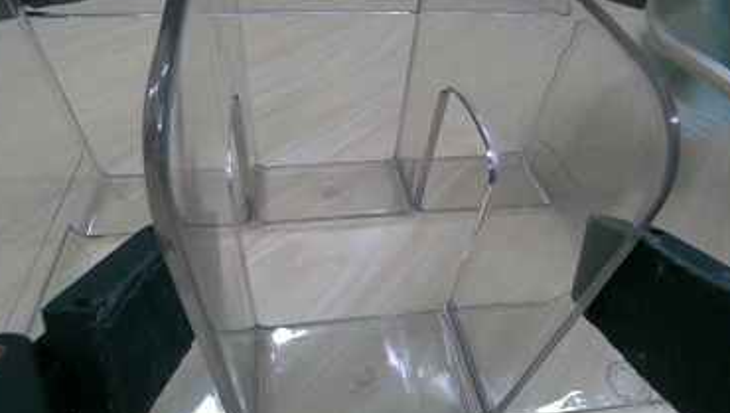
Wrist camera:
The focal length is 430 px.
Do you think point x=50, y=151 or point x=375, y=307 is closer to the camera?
Point x=375, y=307

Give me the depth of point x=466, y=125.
27.8 cm

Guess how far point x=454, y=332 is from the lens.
17.5 cm

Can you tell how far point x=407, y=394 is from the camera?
15.8 cm

